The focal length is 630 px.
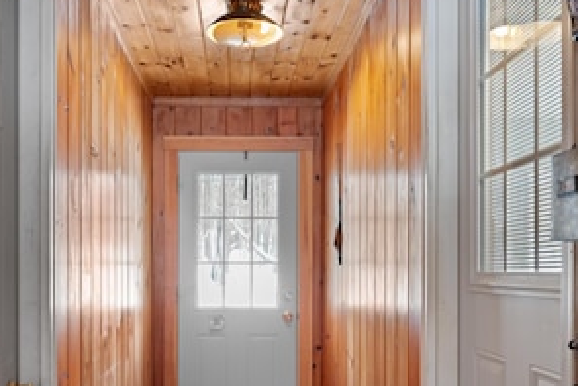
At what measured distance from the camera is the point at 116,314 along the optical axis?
9.42 ft

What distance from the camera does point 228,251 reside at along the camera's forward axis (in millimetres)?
4247

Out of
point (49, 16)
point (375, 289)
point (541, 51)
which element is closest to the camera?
point (541, 51)

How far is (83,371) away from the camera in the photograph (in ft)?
7.11

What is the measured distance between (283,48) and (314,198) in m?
1.23

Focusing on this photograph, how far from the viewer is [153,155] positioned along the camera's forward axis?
4.18m

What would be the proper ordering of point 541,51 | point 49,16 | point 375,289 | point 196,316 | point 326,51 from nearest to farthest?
point 541,51 → point 49,16 → point 375,289 → point 326,51 → point 196,316

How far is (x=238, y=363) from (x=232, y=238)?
0.85m

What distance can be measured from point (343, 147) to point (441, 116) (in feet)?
5.25

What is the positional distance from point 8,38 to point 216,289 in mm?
2645

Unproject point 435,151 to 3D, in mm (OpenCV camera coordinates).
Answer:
(438, -116, 1979)

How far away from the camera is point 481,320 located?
179cm

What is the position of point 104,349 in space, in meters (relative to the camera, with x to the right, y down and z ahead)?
(-0.78, 0.66, 2.57)

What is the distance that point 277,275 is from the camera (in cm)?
427

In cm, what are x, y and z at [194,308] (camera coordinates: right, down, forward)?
(-64, 79, 418)

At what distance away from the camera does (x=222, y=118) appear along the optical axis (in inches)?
168

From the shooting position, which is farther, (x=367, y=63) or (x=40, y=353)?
(x=367, y=63)

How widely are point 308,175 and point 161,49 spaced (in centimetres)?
138

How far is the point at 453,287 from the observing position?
1.92m

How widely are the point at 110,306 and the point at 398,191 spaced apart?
1349 millimetres

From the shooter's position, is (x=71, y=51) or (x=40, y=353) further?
(x=71, y=51)

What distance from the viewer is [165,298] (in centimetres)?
412

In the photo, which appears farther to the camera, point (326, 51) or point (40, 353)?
point (326, 51)
